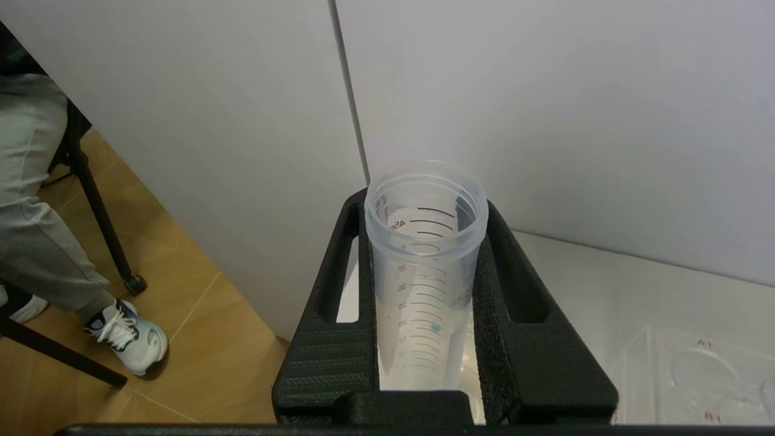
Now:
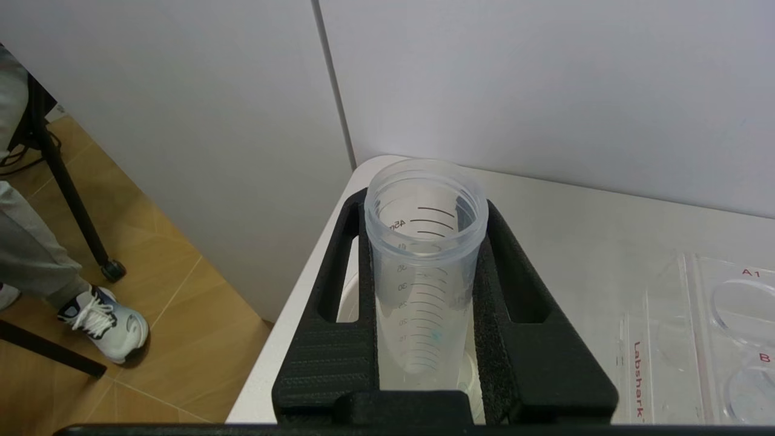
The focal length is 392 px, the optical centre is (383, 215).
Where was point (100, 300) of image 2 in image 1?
[124, 314]
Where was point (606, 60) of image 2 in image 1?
[595, 151]
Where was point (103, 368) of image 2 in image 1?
[124, 379]
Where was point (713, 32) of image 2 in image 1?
[679, 138]
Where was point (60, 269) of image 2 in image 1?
[90, 284]
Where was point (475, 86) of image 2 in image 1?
[485, 162]
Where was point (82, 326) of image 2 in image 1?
[107, 338]
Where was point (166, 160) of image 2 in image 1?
[200, 194]
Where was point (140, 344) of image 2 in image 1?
[160, 357]
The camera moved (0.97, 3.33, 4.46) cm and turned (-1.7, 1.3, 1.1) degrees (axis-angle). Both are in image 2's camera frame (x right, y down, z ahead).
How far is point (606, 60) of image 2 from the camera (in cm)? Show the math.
Match in image 1: (595, 151)
Lens distortion: small
Without the rotation = (595, 151) rotated by (1.7, -1.3, -1.1) degrees = (583, 136)
Shift in y = 136 − 60 = 76 px
Pixels from centre = 136 − 215 = -79 px
Depth = (focal length × move down − pixels from centre × move ahead) ÷ shift = (392 × 3.33 − (-79) × 4.46) ÷ 76 = (1305.36 − (-352.34)) ÷ 76 = 1657.7 ÷ 76 = 21.8 cm
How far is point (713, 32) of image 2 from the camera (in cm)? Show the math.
Match in image 1: (679, 138)
Lens distortion: small
Without the rotation = (679, 138) rotated by (1.7, -1.3, -1.1) degrees = (665, 122)
Shift in y = 122 − 32 = 90 px
Pixels from centre = 122 − 215 = -93 px
Depth = (focal length × move down − pixels from centre × move ahead) ÷ shift = (392 × 3.33 − (-93) × 4.46) ÷ 90 = (1305.36 − (-414.78)) ÷ 90 = 1720.14 ÷ 90 = 19.1 cm
